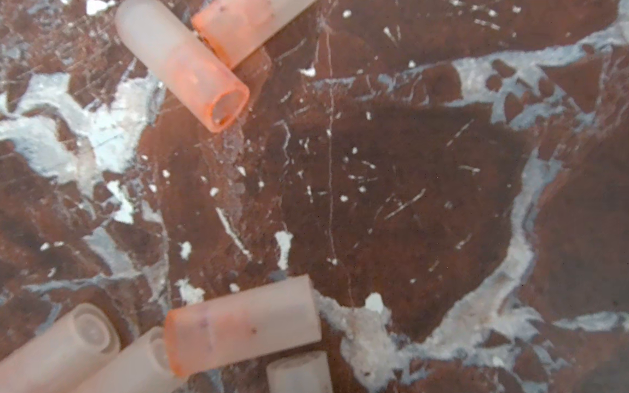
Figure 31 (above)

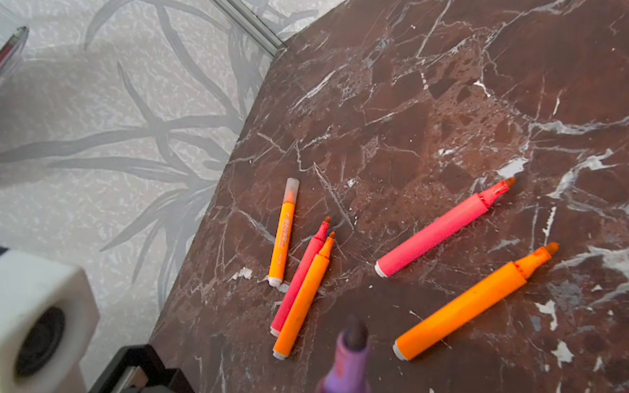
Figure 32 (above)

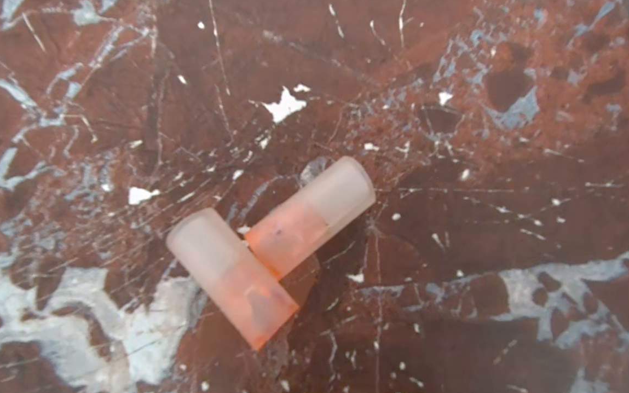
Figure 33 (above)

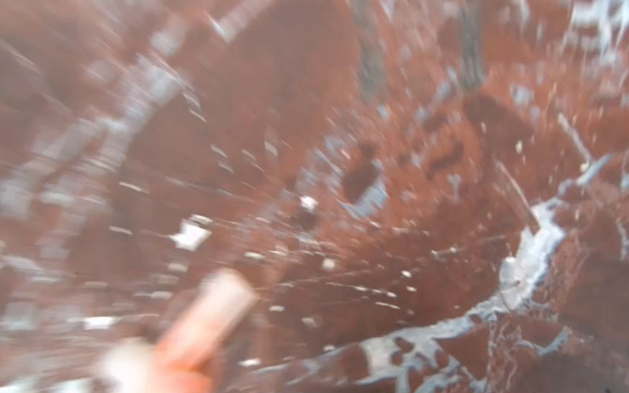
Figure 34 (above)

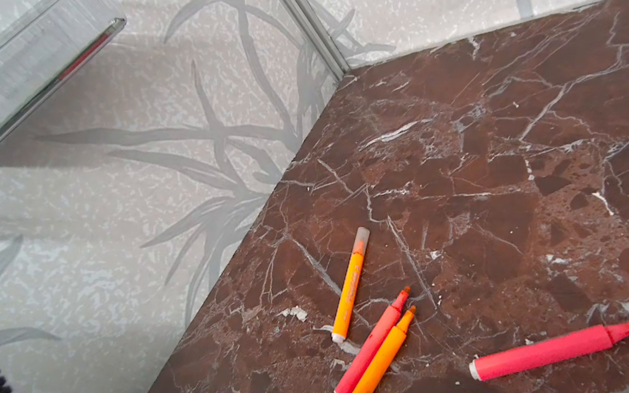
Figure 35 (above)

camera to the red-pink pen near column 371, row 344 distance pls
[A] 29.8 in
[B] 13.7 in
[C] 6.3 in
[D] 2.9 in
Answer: B
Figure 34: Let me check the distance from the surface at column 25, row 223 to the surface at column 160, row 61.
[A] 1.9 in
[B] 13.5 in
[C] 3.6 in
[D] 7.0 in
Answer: C
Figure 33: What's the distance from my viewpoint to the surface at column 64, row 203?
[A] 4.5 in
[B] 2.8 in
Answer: A
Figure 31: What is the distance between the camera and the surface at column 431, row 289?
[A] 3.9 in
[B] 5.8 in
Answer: A
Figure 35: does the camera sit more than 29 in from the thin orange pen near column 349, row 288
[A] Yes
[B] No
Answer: B
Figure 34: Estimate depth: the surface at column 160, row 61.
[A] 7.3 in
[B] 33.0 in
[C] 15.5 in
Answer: A
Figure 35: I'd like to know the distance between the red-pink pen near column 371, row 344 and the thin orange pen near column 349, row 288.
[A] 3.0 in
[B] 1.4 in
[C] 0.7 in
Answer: A
